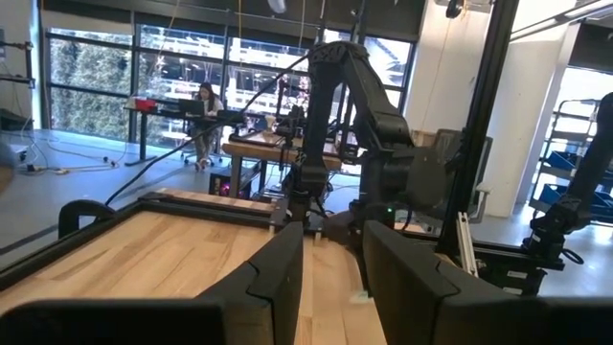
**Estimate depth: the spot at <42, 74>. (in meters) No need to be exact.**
4.40 m

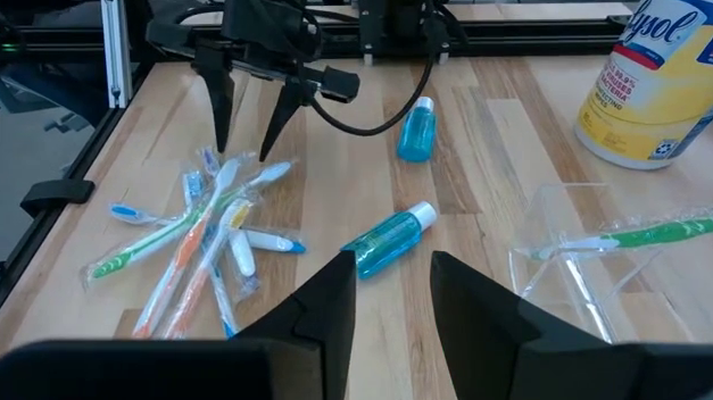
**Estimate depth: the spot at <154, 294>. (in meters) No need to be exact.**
0.30 m

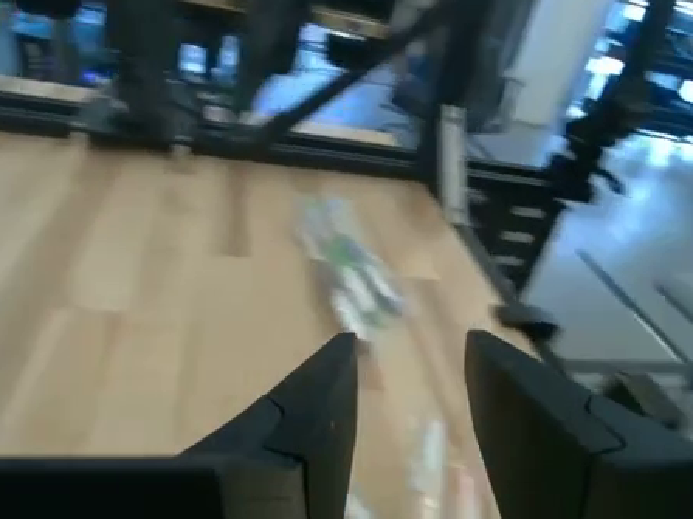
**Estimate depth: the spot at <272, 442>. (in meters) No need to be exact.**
0.06 m

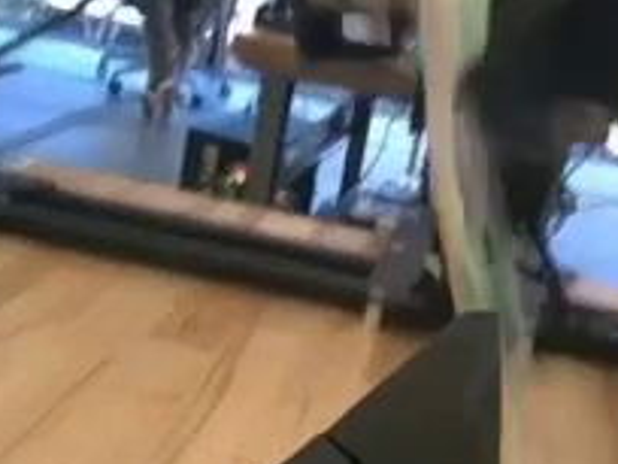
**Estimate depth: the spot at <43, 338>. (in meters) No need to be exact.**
0.61 m

